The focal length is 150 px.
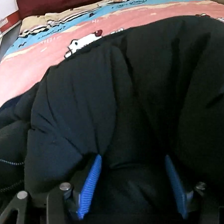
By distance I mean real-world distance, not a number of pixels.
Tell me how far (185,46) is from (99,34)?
1.612 feet

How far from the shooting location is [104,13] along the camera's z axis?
2.623 feet

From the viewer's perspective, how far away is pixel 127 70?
4.93 inches

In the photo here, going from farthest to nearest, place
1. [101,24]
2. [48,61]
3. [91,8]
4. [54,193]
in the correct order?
[91,8] > [101,24] > [48,61] > [54,193]

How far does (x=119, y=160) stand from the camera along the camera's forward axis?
112 millimetres

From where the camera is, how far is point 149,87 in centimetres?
11.2

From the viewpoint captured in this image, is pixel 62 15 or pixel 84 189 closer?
pixel 84 189

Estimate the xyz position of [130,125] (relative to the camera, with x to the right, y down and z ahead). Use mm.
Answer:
(14, 10, 115)

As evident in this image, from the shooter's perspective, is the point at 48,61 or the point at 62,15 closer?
the point at 48,61

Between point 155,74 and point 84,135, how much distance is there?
0.072 m

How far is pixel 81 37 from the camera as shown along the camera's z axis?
1.774 feet

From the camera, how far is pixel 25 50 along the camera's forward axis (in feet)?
2.303

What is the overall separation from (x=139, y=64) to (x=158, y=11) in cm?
76.8

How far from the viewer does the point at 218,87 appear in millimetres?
70

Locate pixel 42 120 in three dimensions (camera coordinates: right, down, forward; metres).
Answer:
(-0.057, 0.006, 0.116)

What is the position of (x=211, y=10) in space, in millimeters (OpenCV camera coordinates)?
(542, -607, 591)

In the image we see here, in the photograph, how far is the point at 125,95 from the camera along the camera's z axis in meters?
0.121

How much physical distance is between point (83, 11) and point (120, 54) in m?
1.142

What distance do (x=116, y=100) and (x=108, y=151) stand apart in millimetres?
41

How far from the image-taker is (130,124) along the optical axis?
0.378ft

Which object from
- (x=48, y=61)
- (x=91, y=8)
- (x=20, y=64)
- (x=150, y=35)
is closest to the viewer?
(x=150, y=35)

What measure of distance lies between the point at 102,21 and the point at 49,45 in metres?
0.278
